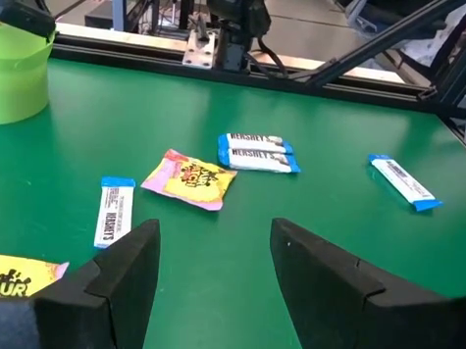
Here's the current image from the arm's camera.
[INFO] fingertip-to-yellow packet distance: 192 millimetres.
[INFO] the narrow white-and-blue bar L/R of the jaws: Left.
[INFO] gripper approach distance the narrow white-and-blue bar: 162 millimetres.
